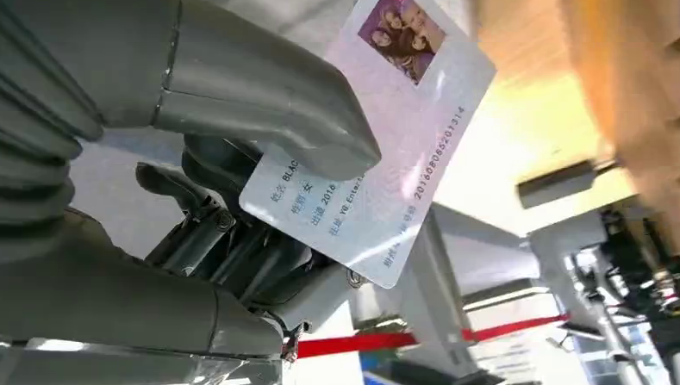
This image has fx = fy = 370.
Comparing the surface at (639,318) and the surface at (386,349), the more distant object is the surface at (639,318).
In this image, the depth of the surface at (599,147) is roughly 1.1 feet.
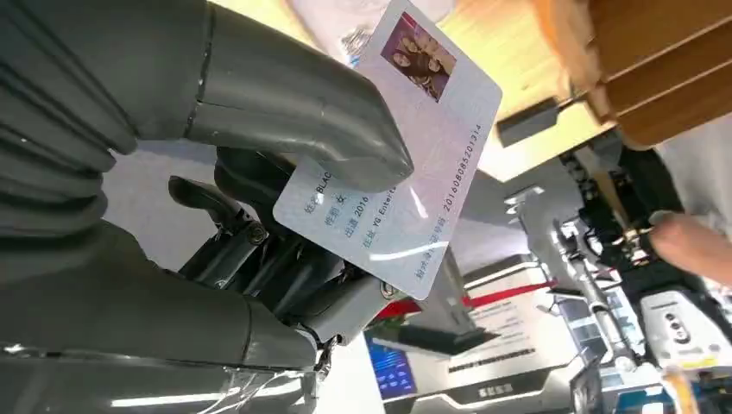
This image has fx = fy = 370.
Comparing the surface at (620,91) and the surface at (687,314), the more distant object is the surface at (687,314).
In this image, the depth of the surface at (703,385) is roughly 4.9 feet.
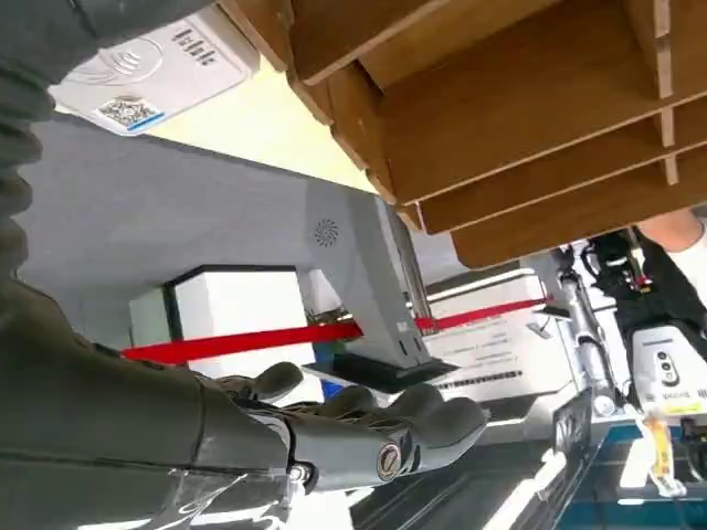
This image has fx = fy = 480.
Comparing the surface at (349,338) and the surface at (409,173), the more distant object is the surface at (349,338).
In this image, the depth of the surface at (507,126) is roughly 0.6 feet.
